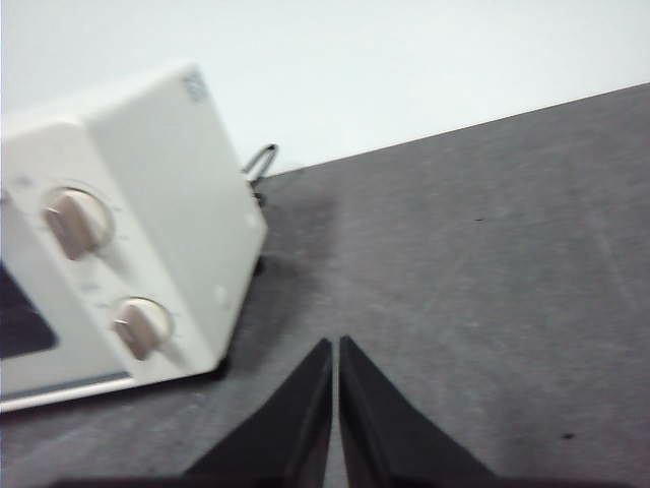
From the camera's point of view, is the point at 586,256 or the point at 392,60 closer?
the point at 586,256

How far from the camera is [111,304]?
0.286 metres

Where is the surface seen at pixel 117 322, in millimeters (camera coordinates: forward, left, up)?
(271, 127, -47)

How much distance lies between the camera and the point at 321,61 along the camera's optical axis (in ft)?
2.143

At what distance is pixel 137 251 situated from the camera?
0.880 feet

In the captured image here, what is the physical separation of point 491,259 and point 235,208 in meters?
0.228

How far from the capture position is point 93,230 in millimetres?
258

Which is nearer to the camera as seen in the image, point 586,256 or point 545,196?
point 586,256

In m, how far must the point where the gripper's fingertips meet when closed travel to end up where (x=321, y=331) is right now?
0.243

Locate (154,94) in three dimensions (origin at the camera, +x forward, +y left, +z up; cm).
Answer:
(30.8, 11.9, 10.0)

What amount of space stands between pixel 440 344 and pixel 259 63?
508 millimetres

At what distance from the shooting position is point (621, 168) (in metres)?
0.458

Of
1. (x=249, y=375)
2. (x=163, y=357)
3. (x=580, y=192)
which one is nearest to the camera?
(x=163, y=357)

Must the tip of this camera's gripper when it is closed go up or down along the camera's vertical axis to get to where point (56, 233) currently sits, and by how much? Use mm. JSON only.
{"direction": "up", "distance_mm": 35}

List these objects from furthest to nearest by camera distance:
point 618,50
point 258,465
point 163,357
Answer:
point 618,50
point 163,357
point 258,465

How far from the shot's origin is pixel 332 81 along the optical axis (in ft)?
2.185

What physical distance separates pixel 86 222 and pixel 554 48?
0.624 meters

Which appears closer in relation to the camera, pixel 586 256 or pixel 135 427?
pixel 135 427

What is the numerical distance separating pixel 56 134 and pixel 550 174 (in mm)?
450

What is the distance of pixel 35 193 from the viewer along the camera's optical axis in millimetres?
251

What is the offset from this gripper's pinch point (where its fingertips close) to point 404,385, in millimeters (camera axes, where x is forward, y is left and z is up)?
(170, -45, -62)

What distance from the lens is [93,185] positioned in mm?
249

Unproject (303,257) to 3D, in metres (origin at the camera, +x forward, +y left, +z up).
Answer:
(0.477, 0.031, -0.016)

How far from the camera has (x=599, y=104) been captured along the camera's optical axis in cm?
62.8

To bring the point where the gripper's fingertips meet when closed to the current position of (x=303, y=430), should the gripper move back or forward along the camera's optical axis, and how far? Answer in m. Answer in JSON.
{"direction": "back", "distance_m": 0.045}

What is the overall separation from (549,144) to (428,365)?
377 millimetres

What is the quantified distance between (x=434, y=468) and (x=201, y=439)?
269mm
